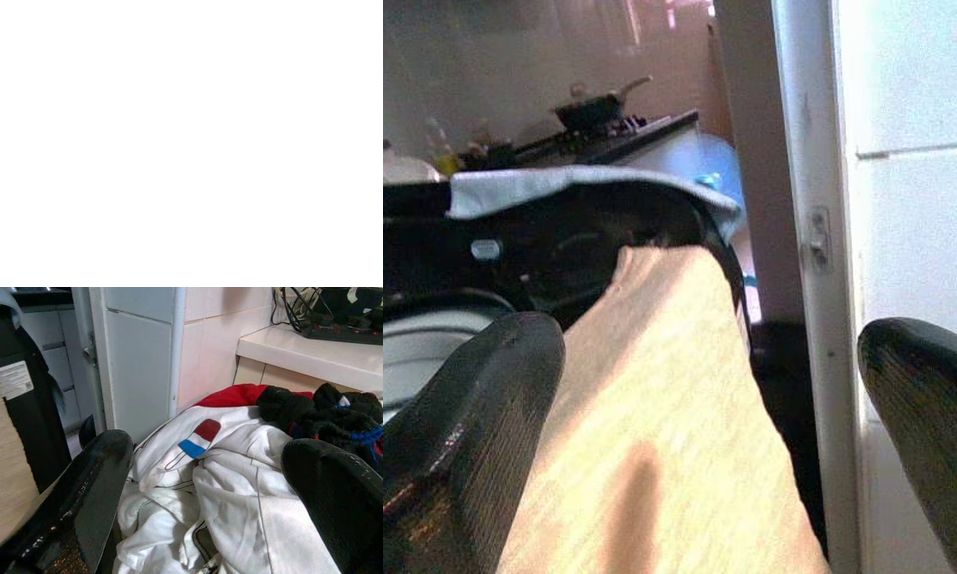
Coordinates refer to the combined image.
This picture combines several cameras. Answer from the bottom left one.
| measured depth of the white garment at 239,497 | 20.1cm |
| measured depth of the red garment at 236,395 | 37.5cm |
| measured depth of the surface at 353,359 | 46.7cm |
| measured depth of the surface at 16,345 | 34.8cm |
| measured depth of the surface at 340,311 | 67.4cm |
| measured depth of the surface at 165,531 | 25.8cm |
